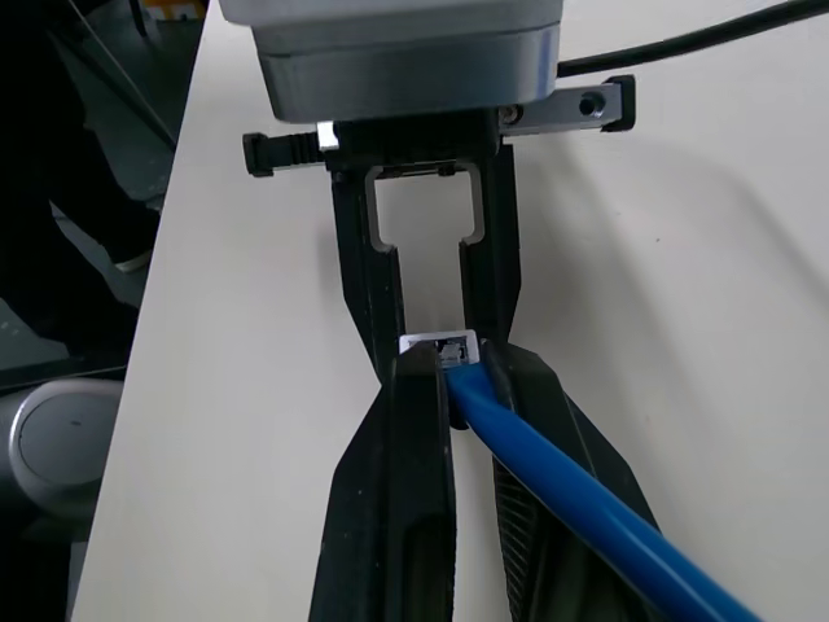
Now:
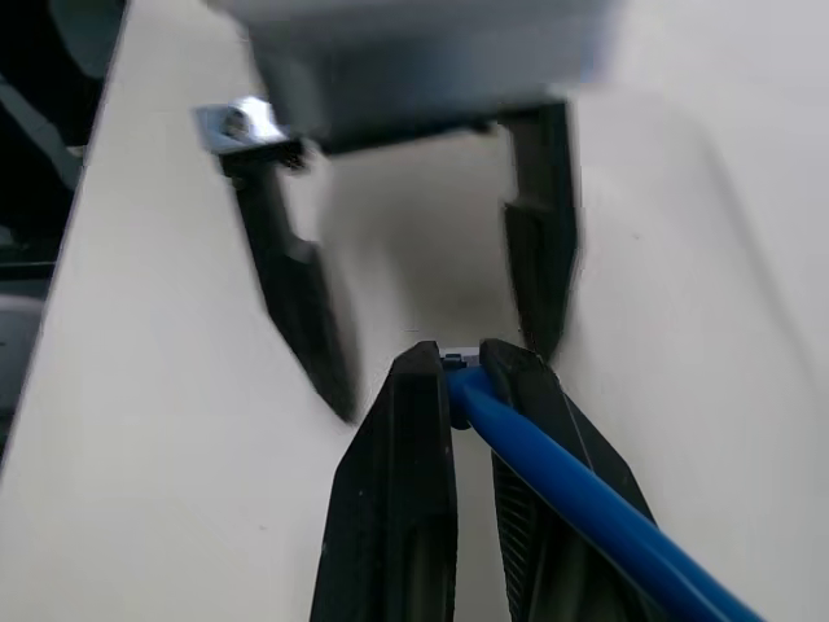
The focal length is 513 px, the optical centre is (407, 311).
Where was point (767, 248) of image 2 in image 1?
[823, 235]
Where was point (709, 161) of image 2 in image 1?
[745, 166]
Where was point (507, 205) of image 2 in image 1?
moved
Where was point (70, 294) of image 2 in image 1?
[161, 347]
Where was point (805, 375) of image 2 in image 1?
out of view
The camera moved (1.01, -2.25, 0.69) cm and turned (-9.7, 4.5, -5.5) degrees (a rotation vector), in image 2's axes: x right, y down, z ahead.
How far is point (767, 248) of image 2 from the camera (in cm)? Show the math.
In image 1: (823, 235)
Lens distortion: small
Without the rotation = (823, 235) rotated by (9.7, -4.5, 5.5) degrees = (781, 189)
Shift in y = 189 - 248 = -59 px
Pixels from centre = 189 - 311 = -122 px
Depth = (focal length * move down - pixels from centre * move ahead) / shift = (513 * (-2.25) - (-122) * 0.69) / (-59) = (-1154.25 - (-84.18)) / (-59) = -1070.07 / (-59) = 18.1 cm
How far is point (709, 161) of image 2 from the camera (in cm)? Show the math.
In image 1: (745, 166)
Lens distortion: small
Without the rotation = (745, 166) rotated by (9.7, -4.5, 5.5) degrees = (724, 109)
Shift in y = 109 - 161 = -52 px
Pixels from centre = 109 - 311 = -202 px
Depth = (focal length * move down - pixels from centre * move ahead) / shift = (513 * (-2.25) - (-202) * 0.69) / (-52) = (-1154.25 - (-139.38)) / (-52) = -1014.87 / (-52) = 19.5 cm
